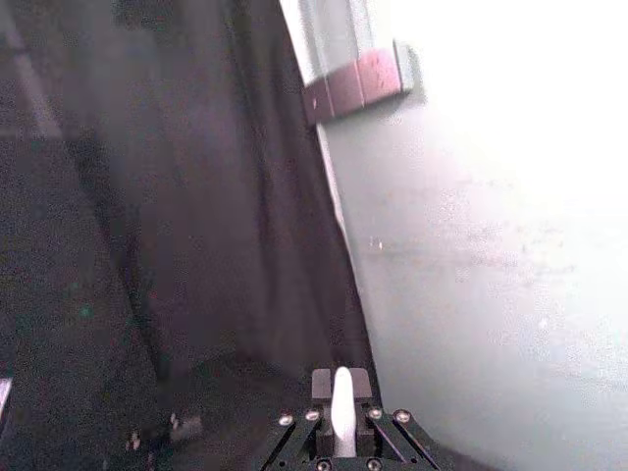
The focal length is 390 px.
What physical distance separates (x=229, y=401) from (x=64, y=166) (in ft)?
1.756

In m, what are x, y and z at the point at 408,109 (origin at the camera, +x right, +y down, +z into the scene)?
(0.181, -0.241, 0.732)

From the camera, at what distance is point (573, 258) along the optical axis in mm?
590

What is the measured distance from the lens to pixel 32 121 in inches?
27.21

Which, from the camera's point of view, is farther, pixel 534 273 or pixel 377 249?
pixel 377 249

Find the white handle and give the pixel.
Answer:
(341, 409)

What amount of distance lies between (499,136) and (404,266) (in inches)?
13.00

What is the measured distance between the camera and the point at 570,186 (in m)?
0.567

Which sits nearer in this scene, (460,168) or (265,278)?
(460,168)

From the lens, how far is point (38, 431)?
0.711 meters

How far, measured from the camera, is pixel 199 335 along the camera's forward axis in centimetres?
87.7

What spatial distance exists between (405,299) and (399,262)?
0.285ft

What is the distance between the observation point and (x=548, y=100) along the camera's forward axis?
1.834 feet

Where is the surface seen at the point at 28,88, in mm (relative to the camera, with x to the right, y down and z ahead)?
(-512, -265, 689)

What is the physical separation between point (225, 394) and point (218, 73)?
666mm

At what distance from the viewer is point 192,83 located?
0.822 meters

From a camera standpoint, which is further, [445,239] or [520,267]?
[445,239]

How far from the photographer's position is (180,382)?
2.692 ft
